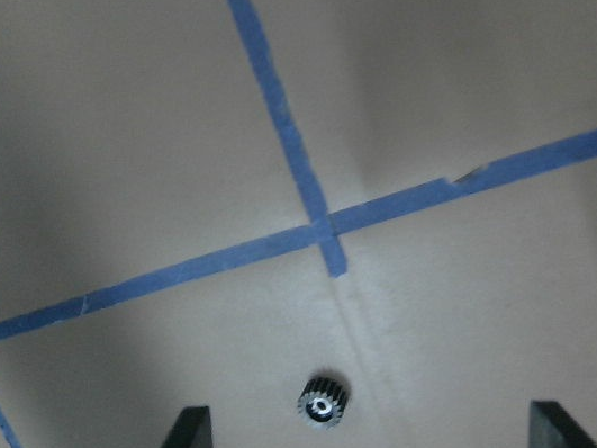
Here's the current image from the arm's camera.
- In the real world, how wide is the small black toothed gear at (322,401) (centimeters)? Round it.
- 2 centimeters
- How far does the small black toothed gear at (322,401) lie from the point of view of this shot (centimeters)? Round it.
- 25 centimeters
